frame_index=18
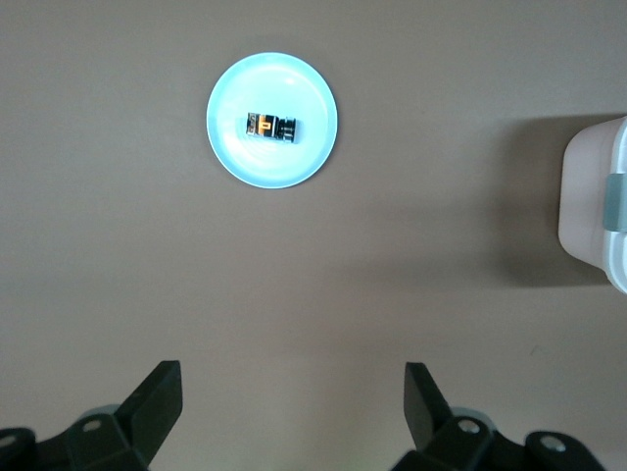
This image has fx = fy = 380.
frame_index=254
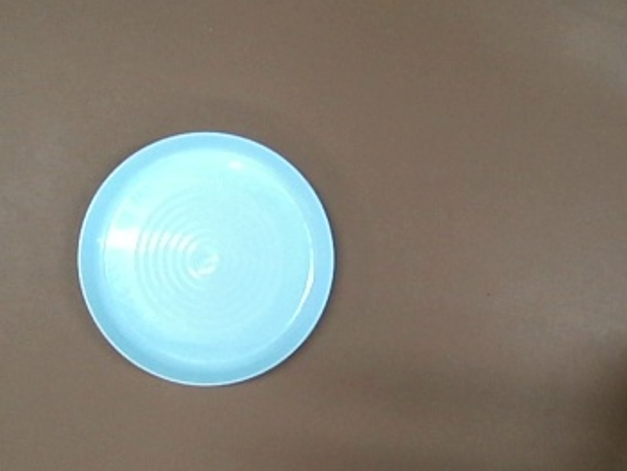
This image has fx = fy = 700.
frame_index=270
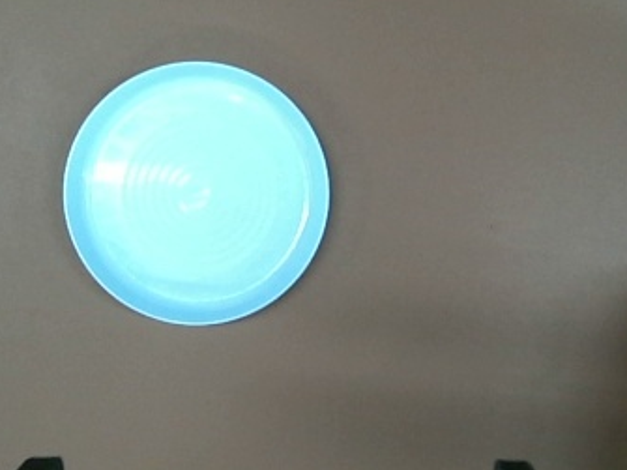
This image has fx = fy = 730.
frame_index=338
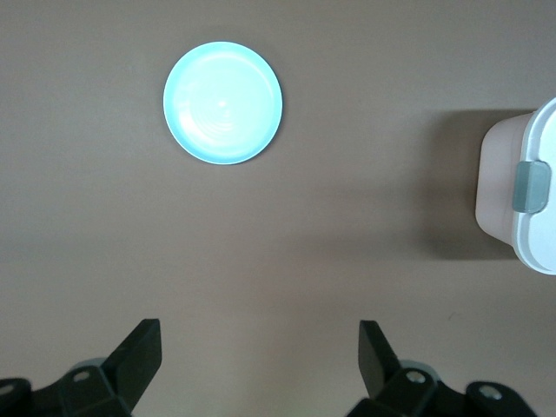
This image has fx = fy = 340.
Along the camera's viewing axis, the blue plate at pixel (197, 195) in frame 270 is 52.2 cm out.
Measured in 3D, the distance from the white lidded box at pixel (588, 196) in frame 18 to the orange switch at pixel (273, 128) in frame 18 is 42.5 cm.
